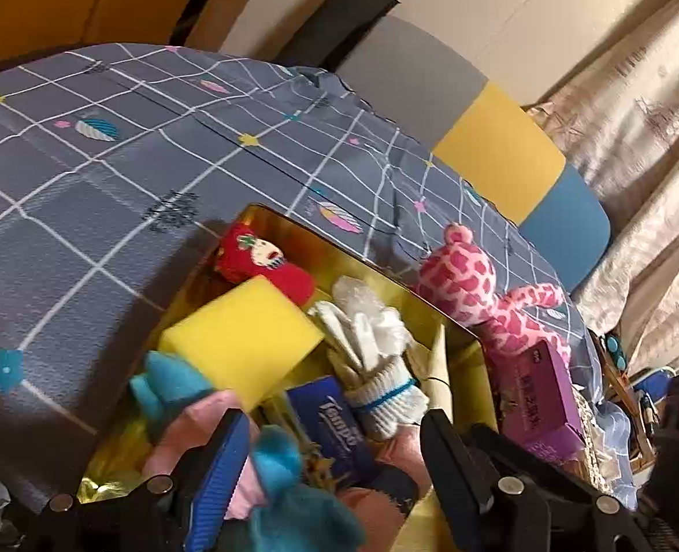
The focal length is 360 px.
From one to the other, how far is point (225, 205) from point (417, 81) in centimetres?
84.1

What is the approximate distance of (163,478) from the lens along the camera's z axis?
70 mm

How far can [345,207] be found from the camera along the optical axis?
48.0 centimetres

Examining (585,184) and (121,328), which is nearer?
(121,328)

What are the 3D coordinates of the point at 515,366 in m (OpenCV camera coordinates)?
(0.171, 0.084, 0.306)

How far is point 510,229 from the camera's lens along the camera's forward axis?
96.0cm

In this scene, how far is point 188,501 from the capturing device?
0.063 m

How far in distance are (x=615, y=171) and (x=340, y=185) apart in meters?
1.185

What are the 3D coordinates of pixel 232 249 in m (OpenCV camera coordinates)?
(-0.079, -0.021, 0.255)

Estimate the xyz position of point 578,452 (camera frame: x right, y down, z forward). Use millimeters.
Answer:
(225, 155, 245)

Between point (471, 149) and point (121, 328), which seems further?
point (471, 149)

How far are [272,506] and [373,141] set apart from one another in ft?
2.357

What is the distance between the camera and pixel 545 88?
1.016m

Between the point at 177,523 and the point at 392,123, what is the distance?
3.428 feet

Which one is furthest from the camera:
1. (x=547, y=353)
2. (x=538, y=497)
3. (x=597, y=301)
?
(x=597, y=301)

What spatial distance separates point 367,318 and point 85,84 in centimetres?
49.4

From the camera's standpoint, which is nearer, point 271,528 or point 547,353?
point 271,528

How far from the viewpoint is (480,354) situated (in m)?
0.341

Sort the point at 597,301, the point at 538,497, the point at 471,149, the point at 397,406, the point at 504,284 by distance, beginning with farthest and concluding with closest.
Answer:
1. the point at 597,301
2. the point at 471,149
3. the point at 504,284
4. the point at 397,406
5. the point at 538,497

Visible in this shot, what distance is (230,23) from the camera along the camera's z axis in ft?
3.461

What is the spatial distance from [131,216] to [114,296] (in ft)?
0.288

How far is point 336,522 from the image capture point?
0.133 metres

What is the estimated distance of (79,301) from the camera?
0.192 meters
